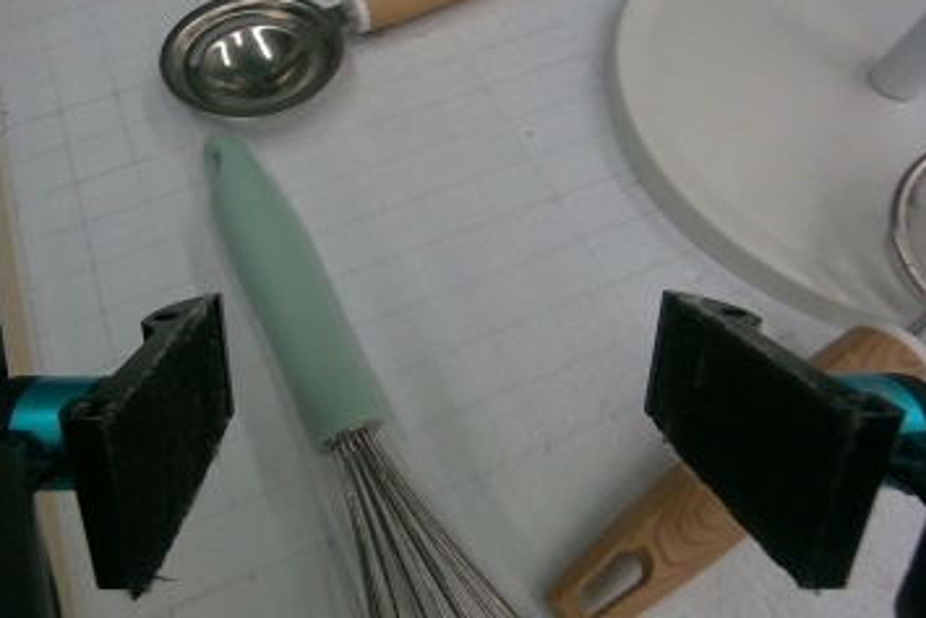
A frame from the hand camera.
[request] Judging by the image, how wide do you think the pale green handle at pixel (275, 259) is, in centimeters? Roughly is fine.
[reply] 3 cm
